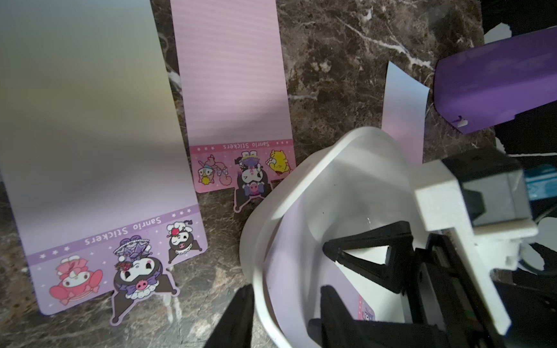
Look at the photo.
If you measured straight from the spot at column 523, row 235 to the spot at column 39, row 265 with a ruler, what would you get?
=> In the real scene, the spot at column 523, row 235 and the spot at column 39, row 265 are separated by 10 in, point to point.
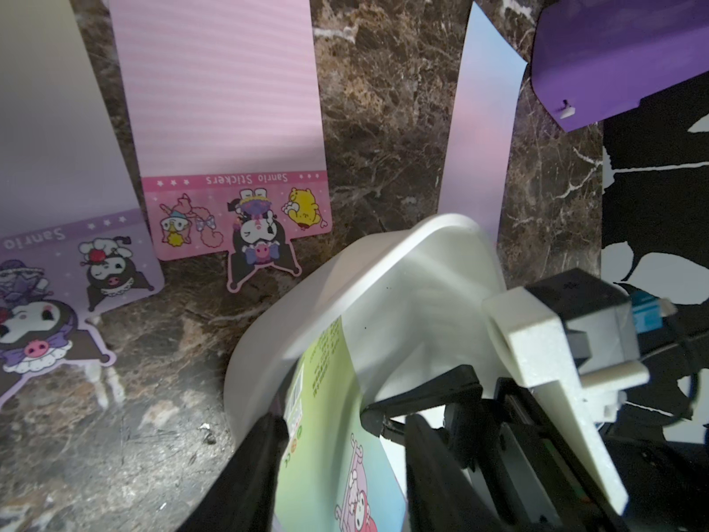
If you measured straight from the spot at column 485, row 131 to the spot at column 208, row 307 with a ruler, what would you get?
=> In the real scene, the spot at column 485, row 131 and the spot at column 208, row 307 are separated by 10 in, point to point.
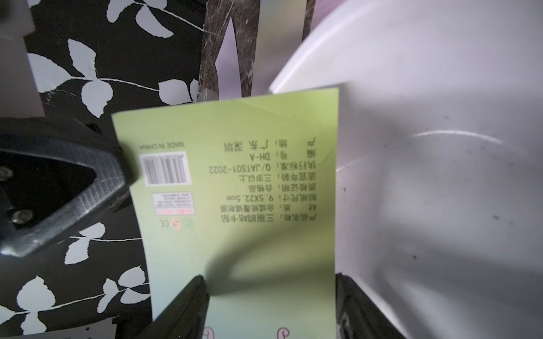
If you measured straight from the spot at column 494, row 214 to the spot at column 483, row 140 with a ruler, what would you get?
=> In the real scene, the spot at column 494, row 214 and the spot at column 483, row 140 are separated by 1 in, point to point.
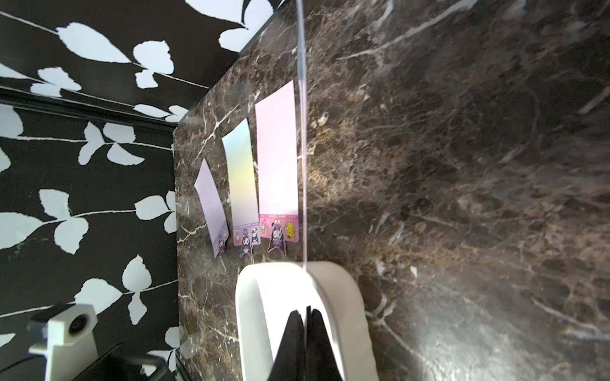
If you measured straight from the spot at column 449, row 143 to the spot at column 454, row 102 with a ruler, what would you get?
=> In the real scene, the spot at column 449, row 143 and the spot at column 454, row 102 are separated by 1 in, point to point.
